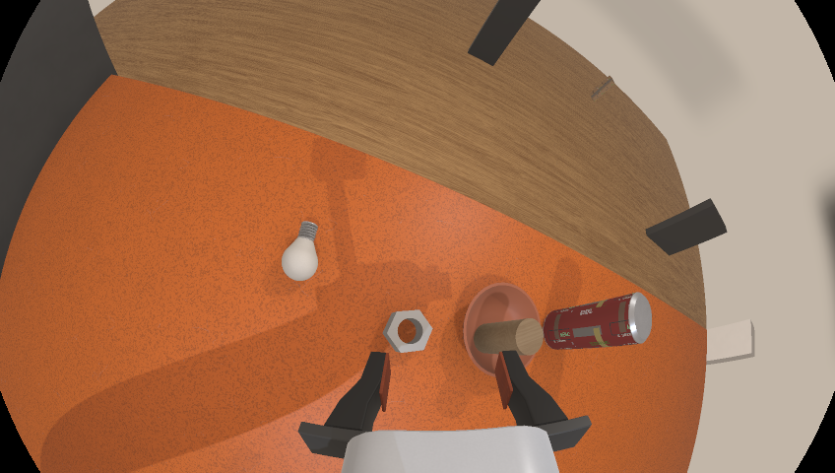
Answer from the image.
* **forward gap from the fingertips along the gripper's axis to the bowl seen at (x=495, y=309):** 0.149 meters
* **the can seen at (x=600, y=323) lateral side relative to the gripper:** right
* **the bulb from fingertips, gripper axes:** 0.116 meters to the left, 0.018 meters up, 0.096 meters forward
